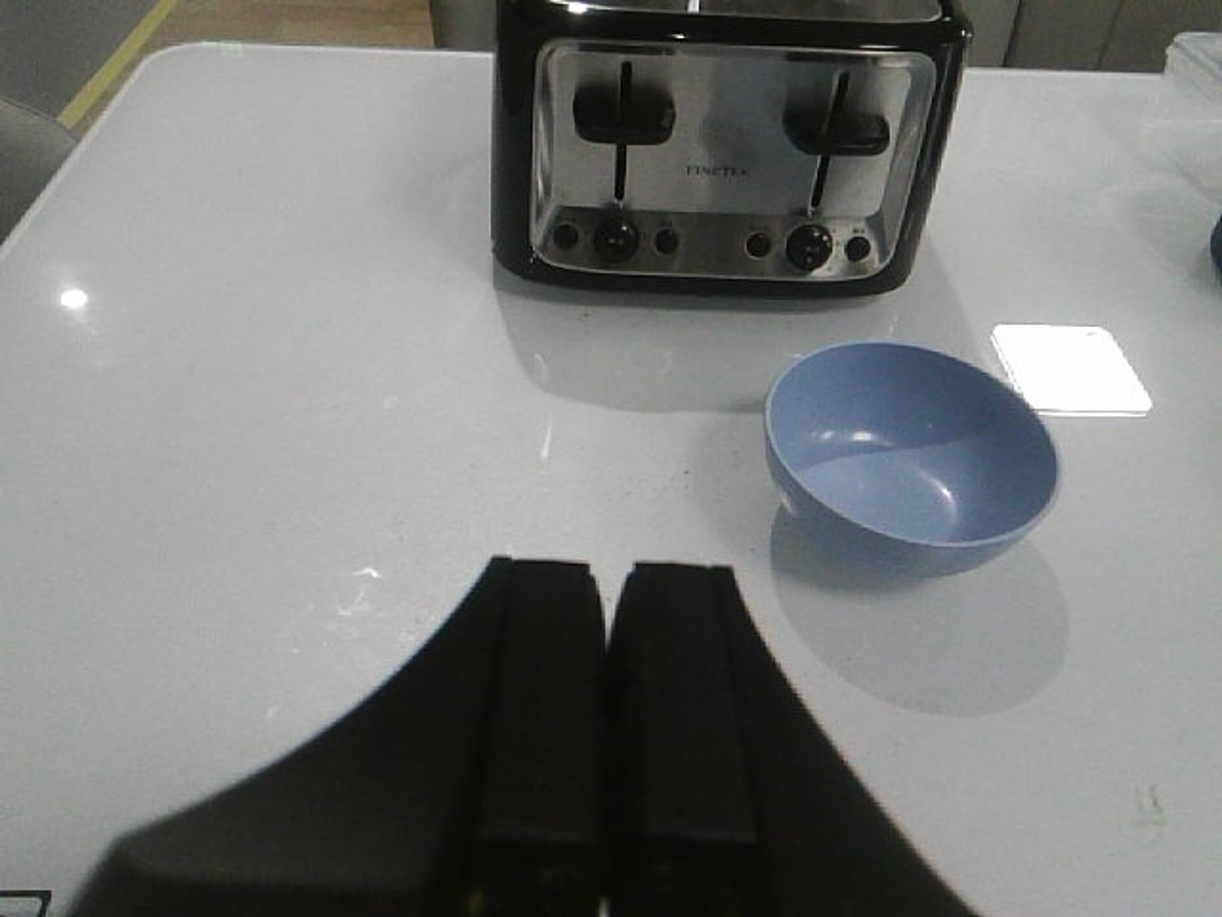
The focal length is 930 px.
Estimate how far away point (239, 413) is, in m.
0.513
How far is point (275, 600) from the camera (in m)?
0.427
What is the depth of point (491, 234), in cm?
59.2
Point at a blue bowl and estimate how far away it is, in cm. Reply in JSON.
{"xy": [913, 467], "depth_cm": 49.2}
